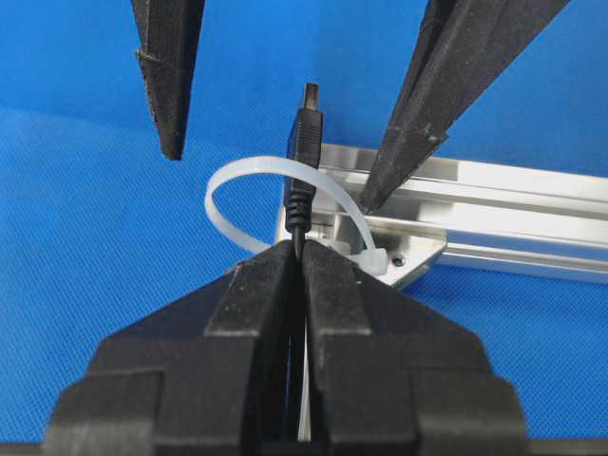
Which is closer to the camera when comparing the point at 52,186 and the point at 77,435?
the point at 77,435

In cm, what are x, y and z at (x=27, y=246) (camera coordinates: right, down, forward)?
(-9.9, 0.4, 22.3)

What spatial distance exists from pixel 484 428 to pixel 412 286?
16.0cm

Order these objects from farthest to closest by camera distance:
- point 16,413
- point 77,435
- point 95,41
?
point 95,41, point 16,413, point 77,435

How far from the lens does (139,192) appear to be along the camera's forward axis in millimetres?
237

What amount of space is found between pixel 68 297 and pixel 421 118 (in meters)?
0.149

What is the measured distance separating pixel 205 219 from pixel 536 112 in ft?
0.499

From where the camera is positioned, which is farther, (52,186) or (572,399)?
(52,186)

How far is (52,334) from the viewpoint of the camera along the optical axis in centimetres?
20.8

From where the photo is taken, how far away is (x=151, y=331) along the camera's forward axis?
8.8 cm

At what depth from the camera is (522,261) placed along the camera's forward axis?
0.718 ft

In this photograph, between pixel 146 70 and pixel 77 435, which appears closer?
pixel 77 435

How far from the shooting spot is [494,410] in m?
0.069

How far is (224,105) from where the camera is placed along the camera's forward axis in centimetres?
26.0

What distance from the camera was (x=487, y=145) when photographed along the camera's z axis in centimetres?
26.0

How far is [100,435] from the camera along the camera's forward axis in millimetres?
66

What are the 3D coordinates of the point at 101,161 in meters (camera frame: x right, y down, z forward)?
(-0.078, -0.029, 0.243)

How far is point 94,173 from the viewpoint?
24.0 centimetres

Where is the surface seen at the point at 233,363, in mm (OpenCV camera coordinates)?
(-8, 16, 77)

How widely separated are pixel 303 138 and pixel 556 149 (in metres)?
0.140

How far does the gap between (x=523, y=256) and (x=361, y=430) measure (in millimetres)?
167

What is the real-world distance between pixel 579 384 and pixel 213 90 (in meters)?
0.182

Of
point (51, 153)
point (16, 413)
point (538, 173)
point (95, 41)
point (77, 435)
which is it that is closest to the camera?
point (77, 435)
